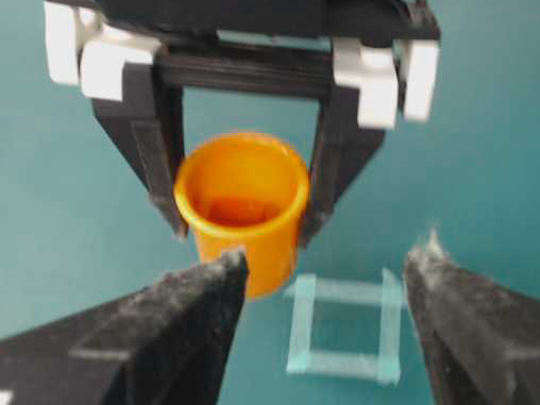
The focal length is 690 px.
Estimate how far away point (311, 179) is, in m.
0.30
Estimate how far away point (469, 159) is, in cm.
48.8
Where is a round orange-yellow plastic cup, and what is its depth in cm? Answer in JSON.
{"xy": [241, 186], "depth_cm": 33.5}
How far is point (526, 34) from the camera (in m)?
0.55
